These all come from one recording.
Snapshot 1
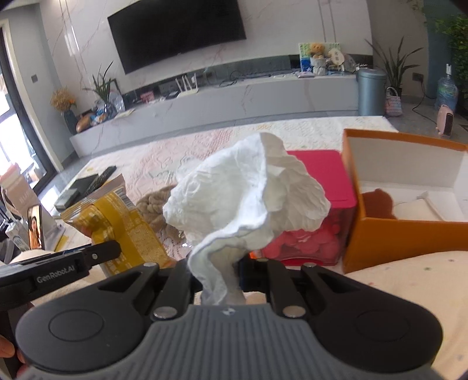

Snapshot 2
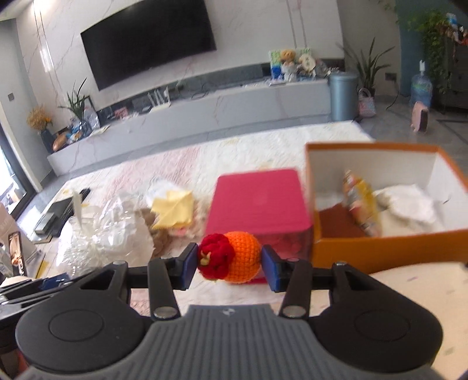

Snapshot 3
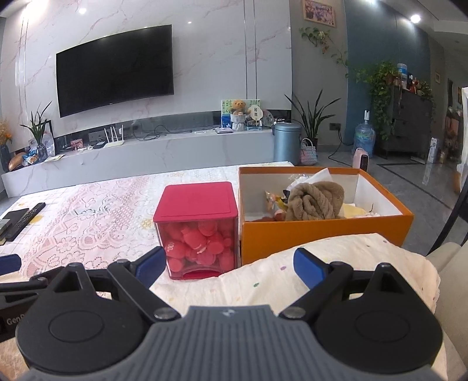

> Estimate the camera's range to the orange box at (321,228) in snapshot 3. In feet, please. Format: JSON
{"answer_ft": 0.9}
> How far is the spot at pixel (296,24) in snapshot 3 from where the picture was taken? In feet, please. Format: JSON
{"answer_ft": 5.8}
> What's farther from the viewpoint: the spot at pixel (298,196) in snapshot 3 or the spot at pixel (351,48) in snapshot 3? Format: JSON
{"answer": "spot at pixel (351,48) in snapshot 3"}
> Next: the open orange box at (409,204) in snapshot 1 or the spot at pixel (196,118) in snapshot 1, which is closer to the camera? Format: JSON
{"answer": "open orange box at (409,204) in snapshot 1"}
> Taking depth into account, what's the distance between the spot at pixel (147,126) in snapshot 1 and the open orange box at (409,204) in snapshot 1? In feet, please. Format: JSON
{"answer_ft": 7.3}
